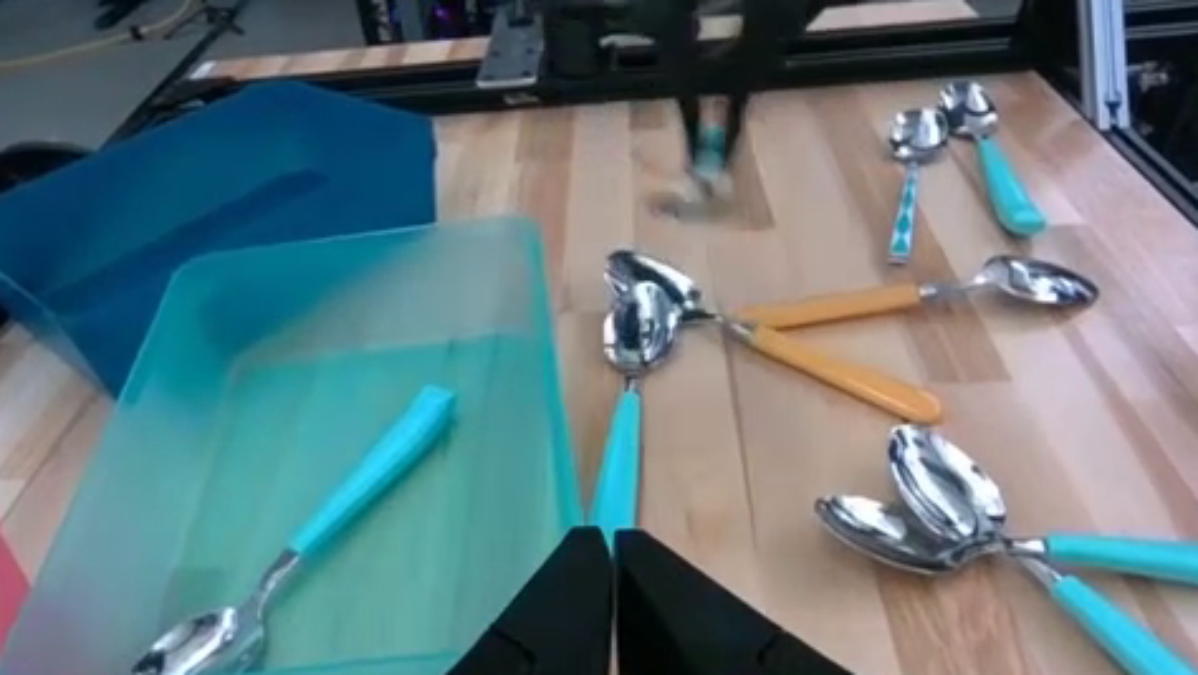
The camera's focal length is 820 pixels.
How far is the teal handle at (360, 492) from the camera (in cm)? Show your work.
Real size ~ 10.4 cm
Opposite edges: (306, 554), (448, 393)
Apparent size = sqrt((448 - 306)**2 + (554 - 393)**2) = 215 px
Depth = focal length * real size / apparent size = 820 * 10.4 / 215 = 39.7 cm
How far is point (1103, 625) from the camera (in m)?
0.280
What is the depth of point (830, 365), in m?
0.399
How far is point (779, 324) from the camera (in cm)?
43.1
